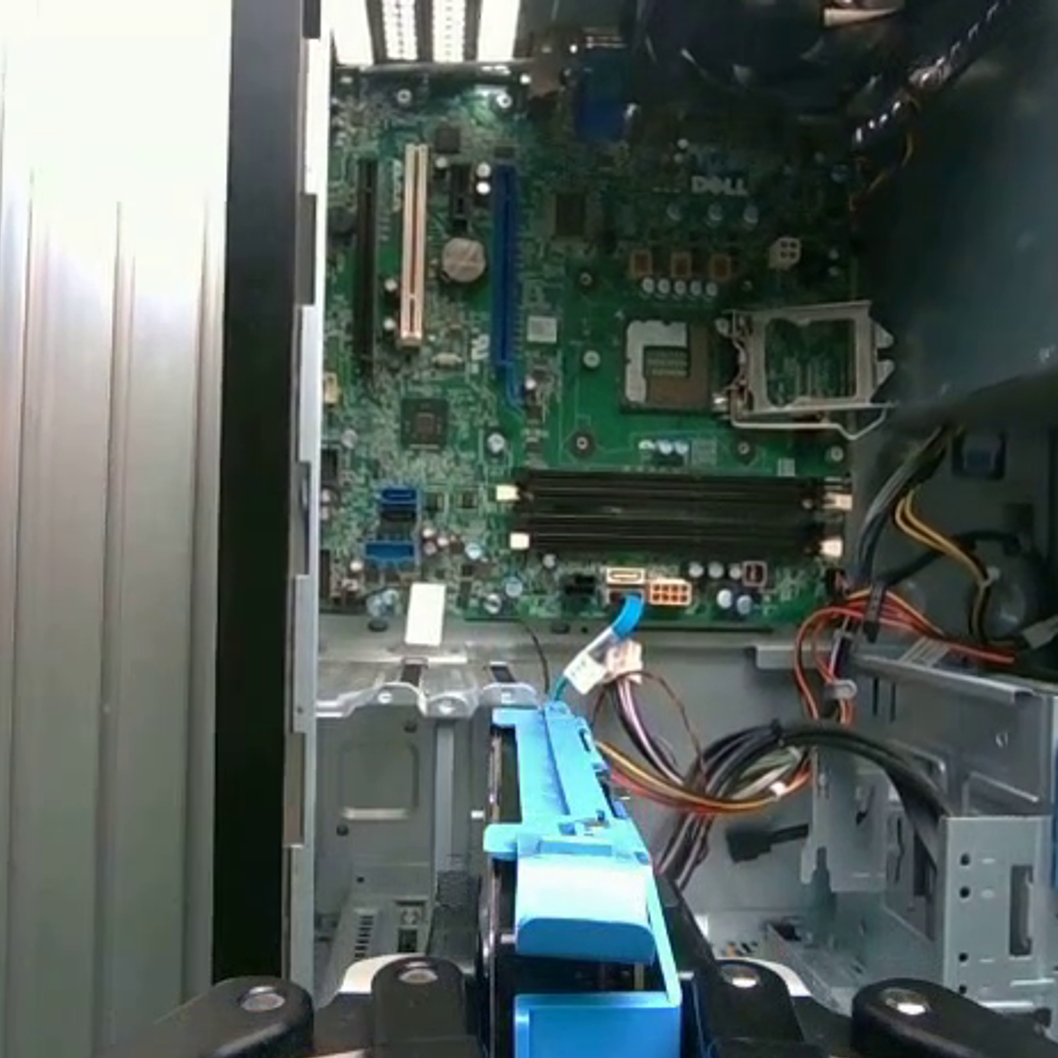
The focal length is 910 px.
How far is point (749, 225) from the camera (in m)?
0.418
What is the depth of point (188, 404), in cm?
42.3
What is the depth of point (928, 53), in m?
0.370
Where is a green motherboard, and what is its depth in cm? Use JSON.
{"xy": [539, 280], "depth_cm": 41.5}
